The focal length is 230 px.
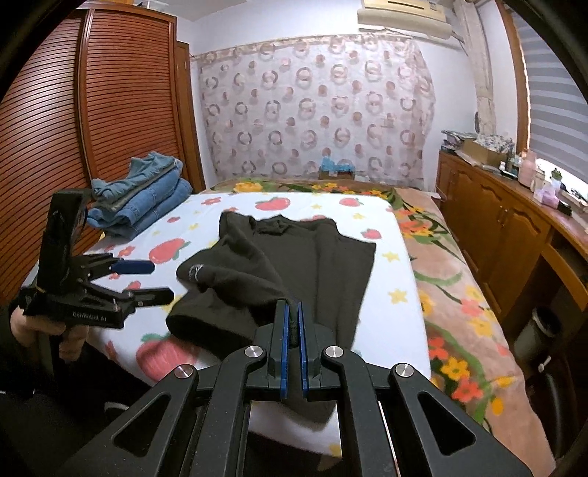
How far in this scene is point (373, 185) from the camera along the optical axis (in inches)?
60.01

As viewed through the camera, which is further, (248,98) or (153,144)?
(248,98)

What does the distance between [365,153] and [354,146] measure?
0.399 feet

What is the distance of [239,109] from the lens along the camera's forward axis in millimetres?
1999

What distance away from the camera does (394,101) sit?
1.62 metres

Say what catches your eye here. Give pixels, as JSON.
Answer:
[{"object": "slatted wooden wardrobe", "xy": [74, 121]}, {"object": "floral blanket", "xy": [452, 294]}, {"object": "black pants", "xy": [257, 272]}]

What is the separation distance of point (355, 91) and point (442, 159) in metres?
1.03

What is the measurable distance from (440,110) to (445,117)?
8.4 centimetres

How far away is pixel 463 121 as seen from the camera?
1513 millimetres

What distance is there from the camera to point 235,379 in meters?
0.06

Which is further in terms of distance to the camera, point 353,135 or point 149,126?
point 353,135

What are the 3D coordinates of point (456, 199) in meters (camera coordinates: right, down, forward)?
(1.369, -0.441, 1.546)

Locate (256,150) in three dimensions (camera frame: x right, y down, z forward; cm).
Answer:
(-36.0, -105.4, 223.2)

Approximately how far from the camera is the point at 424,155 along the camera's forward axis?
1.85 meters

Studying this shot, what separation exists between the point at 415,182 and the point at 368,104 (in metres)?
0.88

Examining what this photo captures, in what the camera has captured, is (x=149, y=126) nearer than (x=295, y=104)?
Yes

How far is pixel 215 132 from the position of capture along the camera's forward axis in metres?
2.20

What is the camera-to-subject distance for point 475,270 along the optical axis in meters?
1.25
